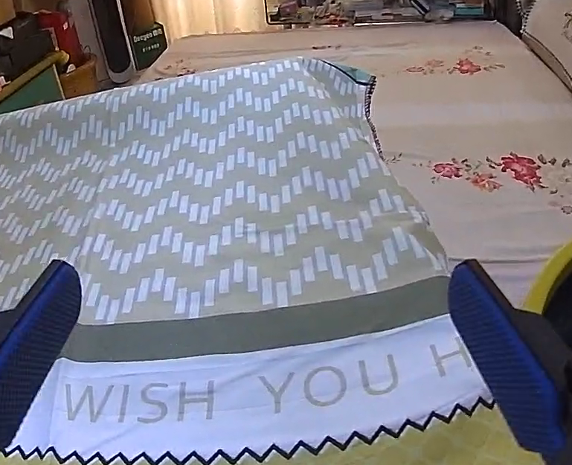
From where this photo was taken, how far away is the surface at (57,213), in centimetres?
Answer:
27.6 cm
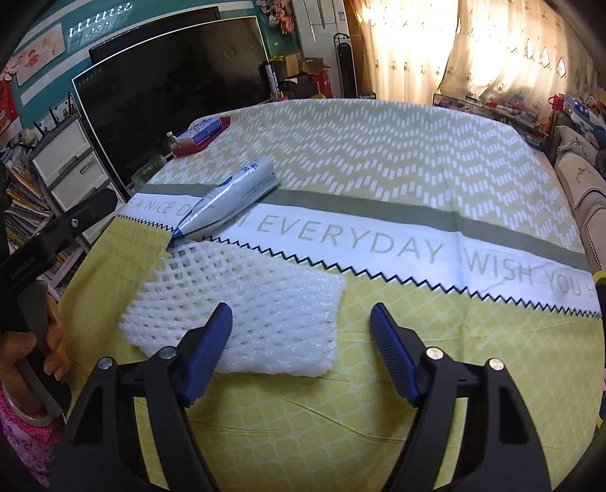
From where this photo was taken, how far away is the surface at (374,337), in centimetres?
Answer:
10.6 cm
